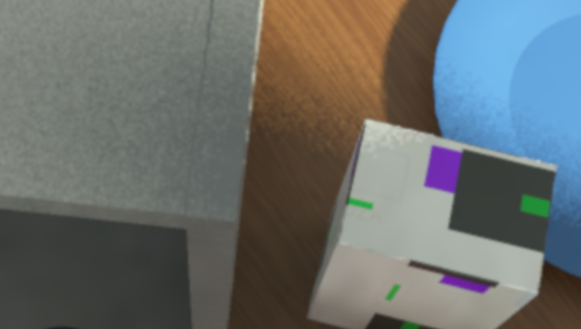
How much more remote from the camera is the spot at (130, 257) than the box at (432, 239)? About 134 mm.
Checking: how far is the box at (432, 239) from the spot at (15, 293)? Best guess: 248 mm.
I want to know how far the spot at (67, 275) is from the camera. Looks like 608 mm.
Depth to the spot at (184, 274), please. Depth: 613 mm.
